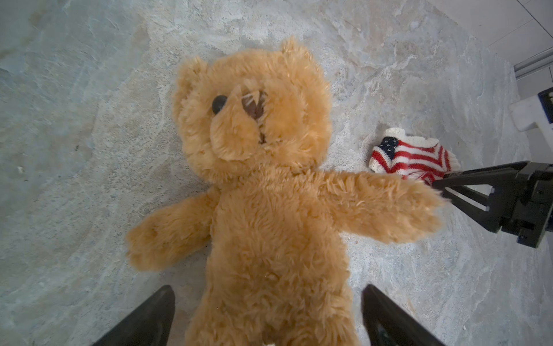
Q: Which vertical direction in the frame moves the gripper toward the bear located at (269,210)?
A: up
Q: Is the end effector's horizontal position to the left of the red-and-white striped sweater located at (409,159)? (yes/no)
A: yes
Q: depth check: moving the red-and-white striped sweater located at (409,159) to the bear located at (269,210), does it go closer to the camera or farther from it?
A: closer
Q: To reach the red-and-white striped sweater located at (409,159), which way would the bear located at (269,210) need to slide across the image, right or left?
A: right
